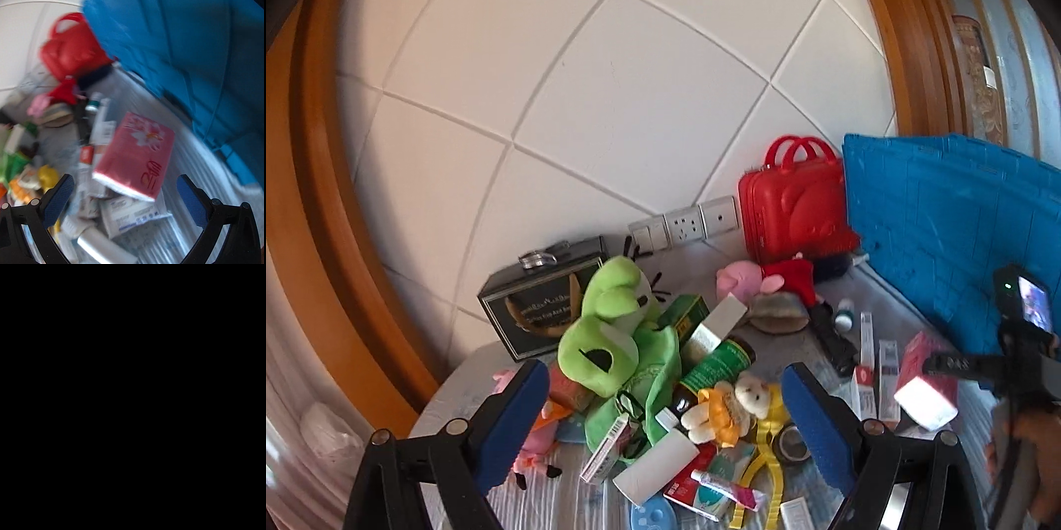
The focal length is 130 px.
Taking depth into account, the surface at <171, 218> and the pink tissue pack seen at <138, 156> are 12.2 centimetres apart.
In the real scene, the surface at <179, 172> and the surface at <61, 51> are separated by 47.0 centimetres, point to point.
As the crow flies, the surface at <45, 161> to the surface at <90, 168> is 21.0 centimetres.
